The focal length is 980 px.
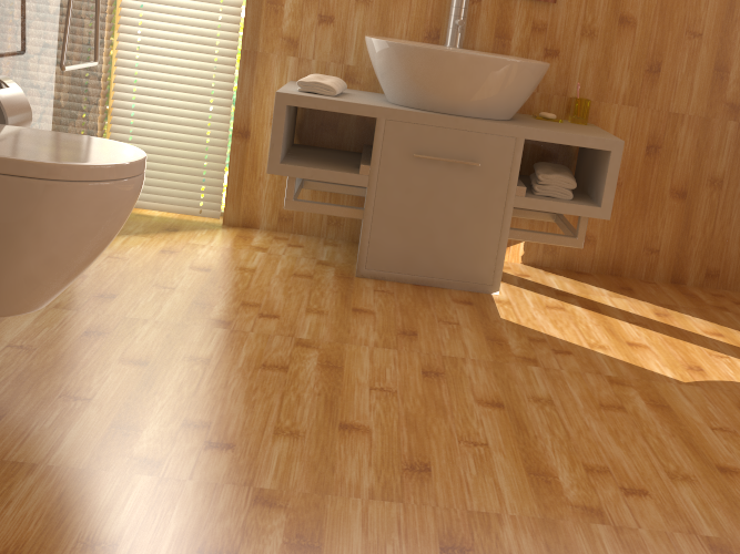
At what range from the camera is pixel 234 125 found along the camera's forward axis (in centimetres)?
364

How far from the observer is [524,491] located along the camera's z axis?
1.93 m

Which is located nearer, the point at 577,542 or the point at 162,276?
the point at 577,542

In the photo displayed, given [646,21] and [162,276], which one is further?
[646,21]

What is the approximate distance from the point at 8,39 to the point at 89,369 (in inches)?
36.7

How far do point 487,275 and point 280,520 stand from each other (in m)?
1.69

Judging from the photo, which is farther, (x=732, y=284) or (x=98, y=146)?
(x=732, y=284)

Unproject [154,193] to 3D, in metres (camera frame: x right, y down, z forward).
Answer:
(-0.80, -0.31, 3.71)

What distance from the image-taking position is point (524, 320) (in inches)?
119

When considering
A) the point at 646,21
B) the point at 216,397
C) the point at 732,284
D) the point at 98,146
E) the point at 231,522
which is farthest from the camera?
the point at 732,284

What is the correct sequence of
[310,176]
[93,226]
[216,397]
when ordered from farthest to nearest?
[310,176] → [216,397] → [93,226]

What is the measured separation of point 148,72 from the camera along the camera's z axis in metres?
3.61

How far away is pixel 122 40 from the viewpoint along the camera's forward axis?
356 centimetres

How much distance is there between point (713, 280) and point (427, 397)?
6.22 ft

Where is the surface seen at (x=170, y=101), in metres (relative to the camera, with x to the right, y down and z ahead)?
(-0.73, -0.64, 3.64)

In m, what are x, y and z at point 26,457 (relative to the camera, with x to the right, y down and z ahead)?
(-0.61, 0.32, 1.83)

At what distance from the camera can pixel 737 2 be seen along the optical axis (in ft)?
11.4

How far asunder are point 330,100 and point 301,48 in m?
0.53

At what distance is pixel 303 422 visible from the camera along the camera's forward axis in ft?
6.93

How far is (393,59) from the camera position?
10.3 ft

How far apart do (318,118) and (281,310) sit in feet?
3.46

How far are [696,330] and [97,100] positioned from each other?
2.19 metres

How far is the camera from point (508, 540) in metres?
1.74
